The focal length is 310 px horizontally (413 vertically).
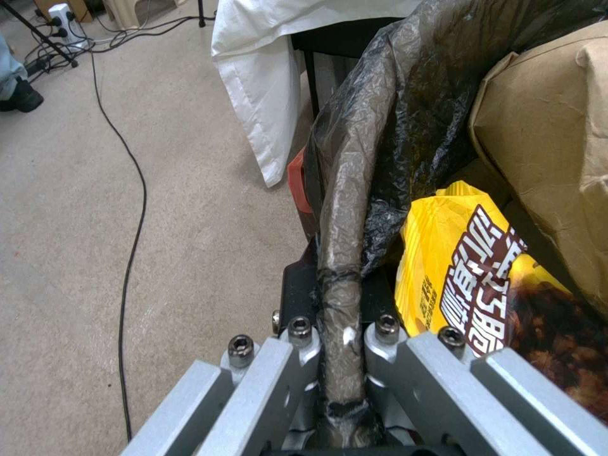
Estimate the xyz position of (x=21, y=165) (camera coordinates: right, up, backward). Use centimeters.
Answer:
(-96.6, 16.2, -105.2)

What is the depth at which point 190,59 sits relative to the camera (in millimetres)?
1279

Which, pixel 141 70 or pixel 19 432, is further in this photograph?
pixel 141 70

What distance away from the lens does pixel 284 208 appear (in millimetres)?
751

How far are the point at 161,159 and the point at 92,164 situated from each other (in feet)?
0.817

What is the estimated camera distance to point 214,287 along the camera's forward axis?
66.3 centimetres

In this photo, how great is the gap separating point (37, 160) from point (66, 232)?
390mm

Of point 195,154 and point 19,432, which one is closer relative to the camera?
point 19,432

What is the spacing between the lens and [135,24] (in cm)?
161.0

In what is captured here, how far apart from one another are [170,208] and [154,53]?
82.5cm

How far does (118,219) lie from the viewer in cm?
82.9

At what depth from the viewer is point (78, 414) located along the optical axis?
0.565m

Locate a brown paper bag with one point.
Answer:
(551, 152)

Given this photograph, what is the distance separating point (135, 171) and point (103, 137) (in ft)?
0.840

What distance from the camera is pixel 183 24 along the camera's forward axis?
149.8 centimetres

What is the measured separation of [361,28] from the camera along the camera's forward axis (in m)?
0.628

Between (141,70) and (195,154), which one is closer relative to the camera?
(195,154)

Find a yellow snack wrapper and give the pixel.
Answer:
(465, 285)

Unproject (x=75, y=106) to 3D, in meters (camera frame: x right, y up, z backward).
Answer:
(-0.911, 0.368, -1.226)
